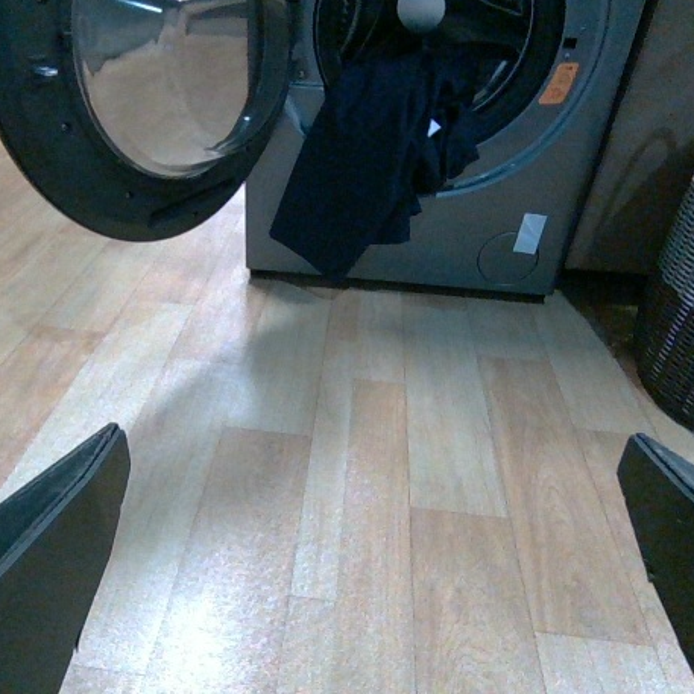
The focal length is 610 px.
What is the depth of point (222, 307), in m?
1.137
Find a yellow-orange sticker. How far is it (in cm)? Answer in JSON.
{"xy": [558, 90], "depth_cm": 95.7}
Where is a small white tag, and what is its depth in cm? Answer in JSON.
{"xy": [530, 234], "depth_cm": 110.2}
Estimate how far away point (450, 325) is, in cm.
114.4
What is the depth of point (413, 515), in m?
0.753
